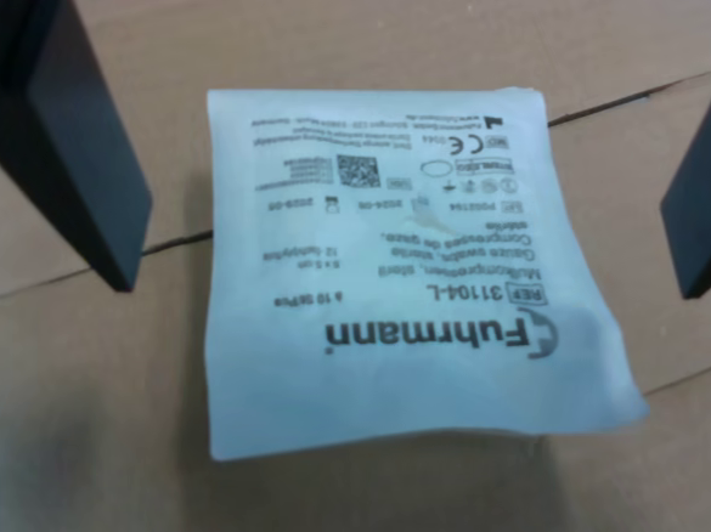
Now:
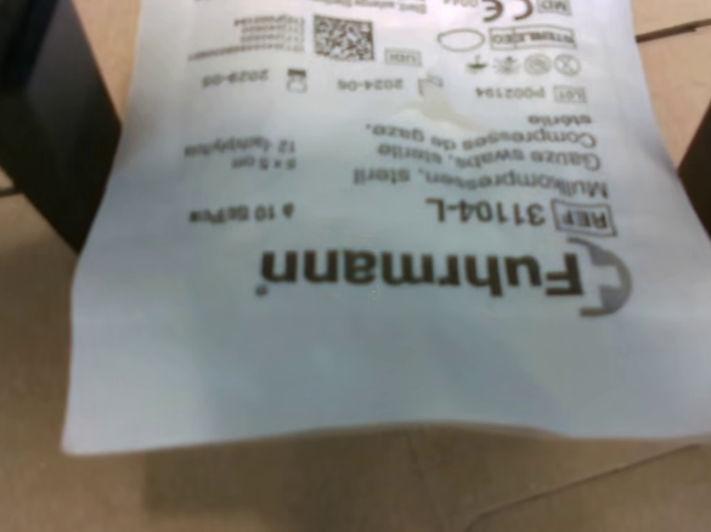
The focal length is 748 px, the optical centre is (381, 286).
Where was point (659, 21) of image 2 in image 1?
[627, 91]
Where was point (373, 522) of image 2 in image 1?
[474, 446]
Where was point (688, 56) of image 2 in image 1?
[649, 117]
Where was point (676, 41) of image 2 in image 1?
[640, 106]
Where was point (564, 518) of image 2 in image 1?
[595, 436]
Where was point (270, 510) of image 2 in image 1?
[407, 442]
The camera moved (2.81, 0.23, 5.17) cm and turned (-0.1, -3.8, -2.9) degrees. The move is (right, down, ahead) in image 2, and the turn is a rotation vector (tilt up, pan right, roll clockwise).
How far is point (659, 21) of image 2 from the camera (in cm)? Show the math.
Same point in image 1: (627, 91)
Lens distortion: small
Corrected for the turn = (627, 91) rotated by (0.1, 3.8, 2.9) degrees = (693, 99)
Parallax in y = 99 - 21 = 78 px
Pixels from centre = 99 - 286 = -187 px
Depth = (focal length × move down - pixels from centre × move ahead) / parallax = (748 × 0.23 - (-187) × 5.17) / 78 = (172.04 - (-966.79)) / 78 = 1138.83 / 78 = 14.6 cm
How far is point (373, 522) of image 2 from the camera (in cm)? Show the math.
Same point in image 1: (474, 446)
Lens distortion: small
Corrected for the turn = (474, 446) rotated by (0.1, 3.8, 2.9) degrees = (516, 452)
Parallax in x = 516 - 373 = 143 px
Pixels from centre = 516 - 381 = 135 px
Depth = (focal length × move right - pixels from centre × move ahead) / parallax = (748 × 2.81 - 135 × 5.17) / 143 = (2101.88 - 697.95) / 143 = 1403.93 / 143 = 9.8 cm
